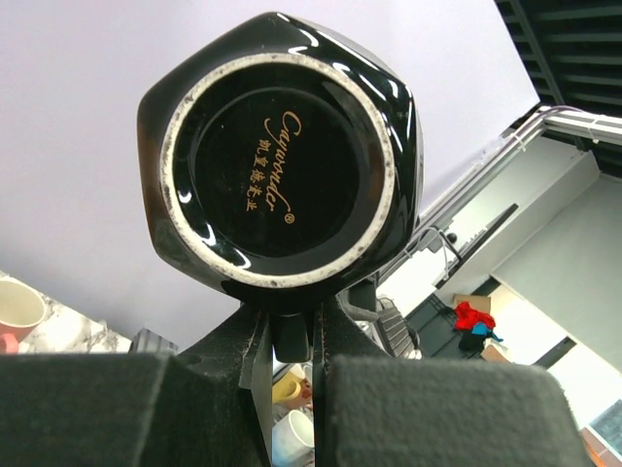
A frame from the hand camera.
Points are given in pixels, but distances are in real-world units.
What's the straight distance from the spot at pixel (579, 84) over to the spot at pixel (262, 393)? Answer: 3114 mm
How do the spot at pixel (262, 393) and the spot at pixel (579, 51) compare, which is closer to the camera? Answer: The spot at pixel (262, 393)
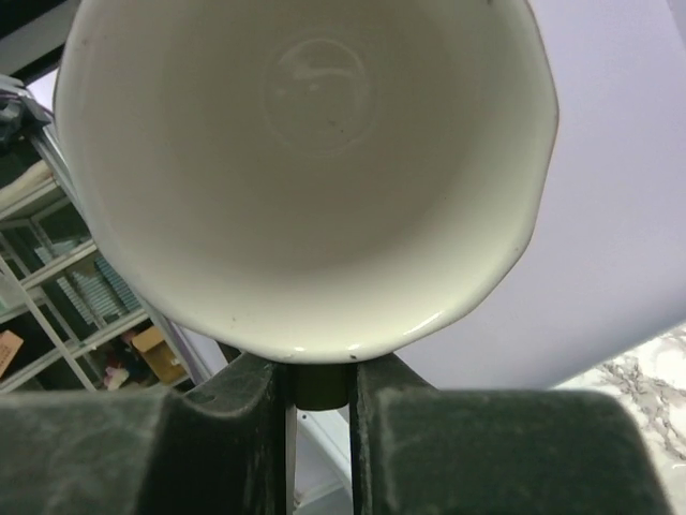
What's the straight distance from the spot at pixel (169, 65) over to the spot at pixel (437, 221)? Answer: 72 mm
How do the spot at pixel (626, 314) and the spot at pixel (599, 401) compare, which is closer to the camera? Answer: The spot at pixel (599, 401)
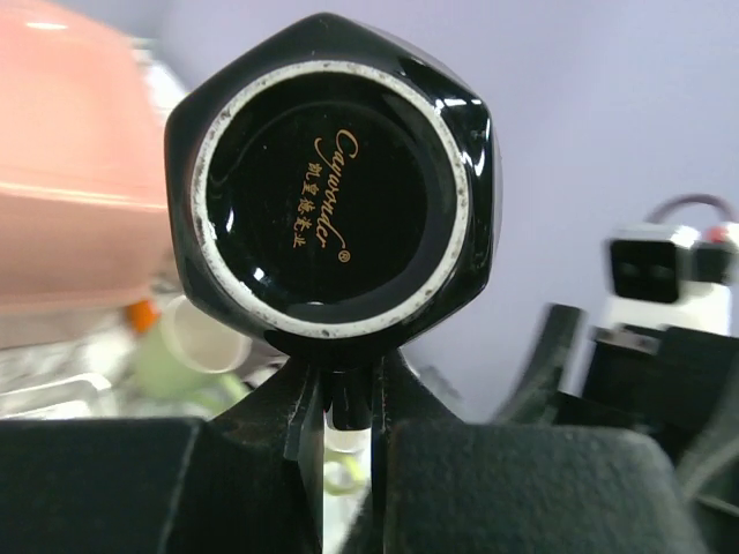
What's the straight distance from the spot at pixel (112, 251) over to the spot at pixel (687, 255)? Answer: 361 mm
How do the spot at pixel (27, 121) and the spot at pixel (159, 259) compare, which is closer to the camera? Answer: The spot at pixel (27, 121)
